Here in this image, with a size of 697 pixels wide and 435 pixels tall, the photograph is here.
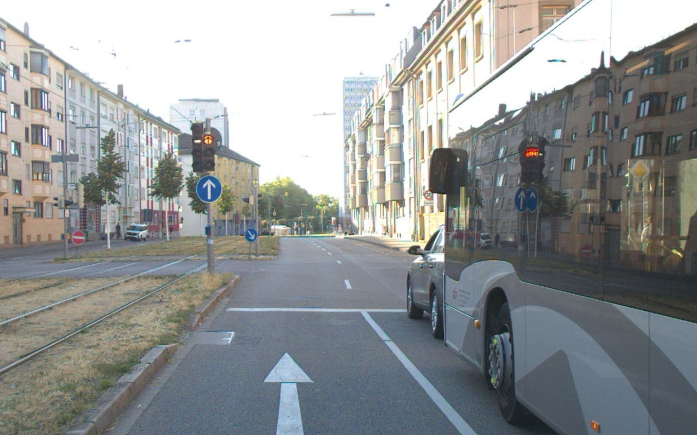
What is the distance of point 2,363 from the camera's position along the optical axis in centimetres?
920

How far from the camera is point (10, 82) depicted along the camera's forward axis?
60277mm

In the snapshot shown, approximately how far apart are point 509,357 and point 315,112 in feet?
159

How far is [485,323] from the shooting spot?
7.47m

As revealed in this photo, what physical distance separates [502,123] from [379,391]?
8.67 ft

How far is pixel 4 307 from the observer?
616 inches

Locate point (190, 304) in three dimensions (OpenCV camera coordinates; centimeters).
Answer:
(-282, 149, 1471)

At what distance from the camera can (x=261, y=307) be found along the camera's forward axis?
616 inches

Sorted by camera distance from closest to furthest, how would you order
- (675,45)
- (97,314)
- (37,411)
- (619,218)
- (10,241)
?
(675,45) → (619,218) → (37,411) → (97,314) → (10,241)

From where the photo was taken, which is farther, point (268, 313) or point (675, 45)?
point (268, 313)

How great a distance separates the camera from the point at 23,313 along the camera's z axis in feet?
48.4

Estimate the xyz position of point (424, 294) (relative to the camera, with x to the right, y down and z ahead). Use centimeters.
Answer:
(119, 115, 1302)

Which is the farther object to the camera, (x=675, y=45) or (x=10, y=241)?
(x=10, y=241)

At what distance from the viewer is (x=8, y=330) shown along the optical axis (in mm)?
12155

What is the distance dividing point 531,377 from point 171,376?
157 inches

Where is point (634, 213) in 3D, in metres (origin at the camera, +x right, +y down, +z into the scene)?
(1.44, -0.02, 4.25)

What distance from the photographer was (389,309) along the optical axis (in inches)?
610

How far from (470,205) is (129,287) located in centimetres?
1478

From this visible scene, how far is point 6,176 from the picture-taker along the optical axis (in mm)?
57248

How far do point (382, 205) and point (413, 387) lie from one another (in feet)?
232

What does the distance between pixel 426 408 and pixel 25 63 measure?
2532 inches

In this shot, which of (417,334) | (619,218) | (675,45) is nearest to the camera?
(675,45)

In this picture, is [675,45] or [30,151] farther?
[30,151]
